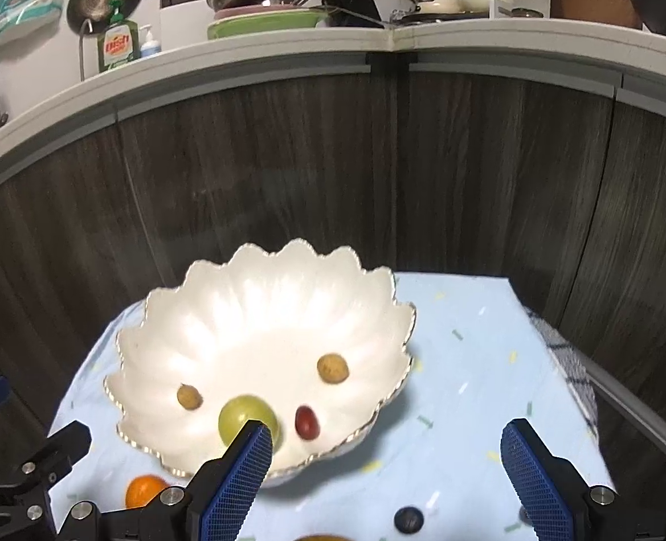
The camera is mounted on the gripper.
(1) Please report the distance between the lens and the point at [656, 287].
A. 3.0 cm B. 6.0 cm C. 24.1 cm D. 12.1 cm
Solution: C
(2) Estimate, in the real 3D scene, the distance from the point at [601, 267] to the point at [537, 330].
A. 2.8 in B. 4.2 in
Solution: B
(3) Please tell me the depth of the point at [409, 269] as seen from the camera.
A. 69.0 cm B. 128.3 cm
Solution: A
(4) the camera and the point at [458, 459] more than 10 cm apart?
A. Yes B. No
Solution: A
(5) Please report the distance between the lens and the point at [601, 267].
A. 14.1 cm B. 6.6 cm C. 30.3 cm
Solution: C
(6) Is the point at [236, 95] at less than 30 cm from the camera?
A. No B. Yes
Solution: A
